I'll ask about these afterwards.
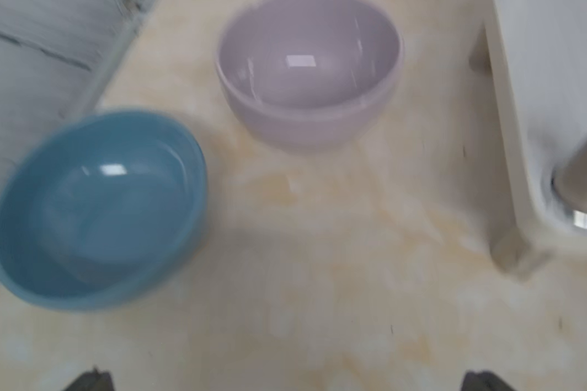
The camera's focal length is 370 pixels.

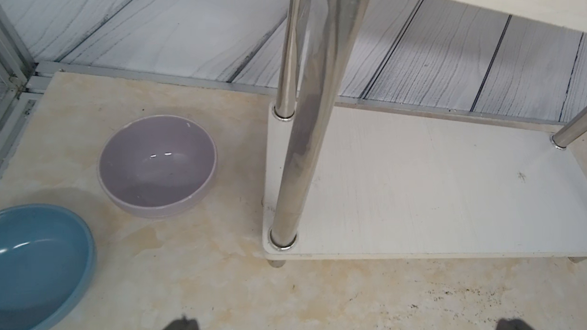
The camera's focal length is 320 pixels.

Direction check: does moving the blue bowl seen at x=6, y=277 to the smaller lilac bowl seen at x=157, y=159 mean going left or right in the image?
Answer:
right
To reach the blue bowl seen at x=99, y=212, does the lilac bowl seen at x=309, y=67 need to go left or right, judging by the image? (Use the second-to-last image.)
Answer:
left
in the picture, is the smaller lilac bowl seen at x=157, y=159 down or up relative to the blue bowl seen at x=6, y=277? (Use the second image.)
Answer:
up
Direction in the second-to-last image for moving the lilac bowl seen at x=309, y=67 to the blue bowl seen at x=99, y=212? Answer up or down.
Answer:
down
